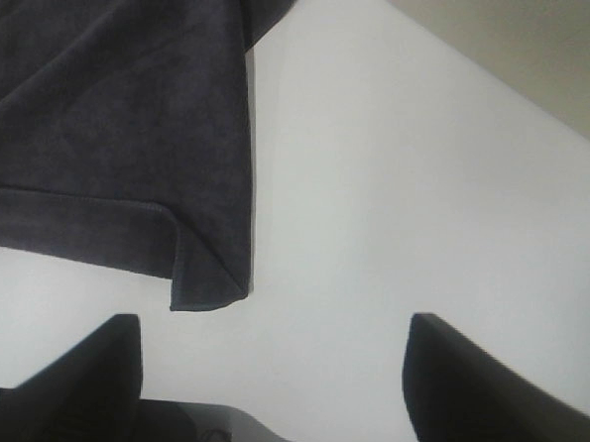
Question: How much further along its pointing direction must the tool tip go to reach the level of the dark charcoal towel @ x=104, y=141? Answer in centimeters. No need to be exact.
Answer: ~29 centimeters

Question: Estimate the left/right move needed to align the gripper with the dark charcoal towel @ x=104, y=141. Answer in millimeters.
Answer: left 126 millimeters

